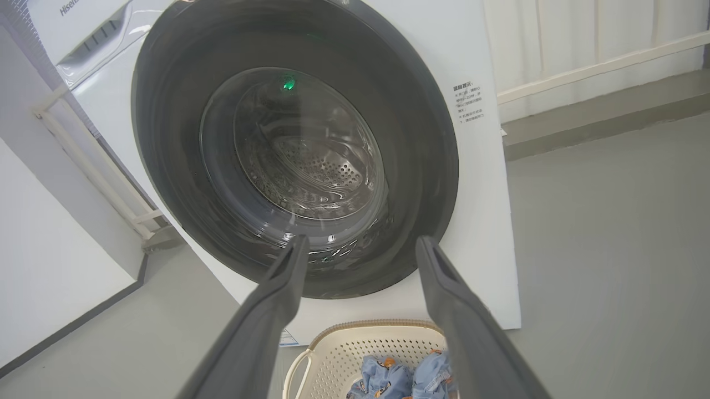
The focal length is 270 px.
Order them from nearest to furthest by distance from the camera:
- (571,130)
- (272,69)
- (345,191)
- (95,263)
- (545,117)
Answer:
1. (272,69)
2. (345,191)
3. (571,130)
4. (545,117)
5. (95,263)

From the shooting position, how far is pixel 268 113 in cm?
40.8

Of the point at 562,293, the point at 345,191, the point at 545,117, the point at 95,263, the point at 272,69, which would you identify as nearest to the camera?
the point at 272,69

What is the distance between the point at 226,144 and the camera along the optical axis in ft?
1.46

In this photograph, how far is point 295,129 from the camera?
420 mm

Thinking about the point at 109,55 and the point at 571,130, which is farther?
the point at 571,130

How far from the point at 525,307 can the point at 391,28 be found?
59.6cm

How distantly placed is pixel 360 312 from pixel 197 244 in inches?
14.39

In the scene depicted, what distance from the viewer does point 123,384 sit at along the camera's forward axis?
884 mm

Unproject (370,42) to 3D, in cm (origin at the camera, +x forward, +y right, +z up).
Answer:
(27.7, 1.7, 18.2)

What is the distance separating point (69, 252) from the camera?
126.3 centimetres

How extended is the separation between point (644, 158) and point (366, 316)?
1.00m

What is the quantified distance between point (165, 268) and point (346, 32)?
177.3cm

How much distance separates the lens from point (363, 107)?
13.17 inches

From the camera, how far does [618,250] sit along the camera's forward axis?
605mm

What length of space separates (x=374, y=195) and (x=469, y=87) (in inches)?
7.60

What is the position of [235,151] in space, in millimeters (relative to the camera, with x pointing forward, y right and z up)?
(454, -196, 115)

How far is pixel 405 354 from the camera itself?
549 millimetres

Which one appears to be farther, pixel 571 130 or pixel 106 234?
pixel 106 234

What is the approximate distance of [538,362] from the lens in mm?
490

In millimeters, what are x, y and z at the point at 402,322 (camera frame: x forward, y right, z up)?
(516, 94, -194)

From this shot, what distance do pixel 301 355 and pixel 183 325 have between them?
769 millimetres

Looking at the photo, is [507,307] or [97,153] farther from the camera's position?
[97,153]
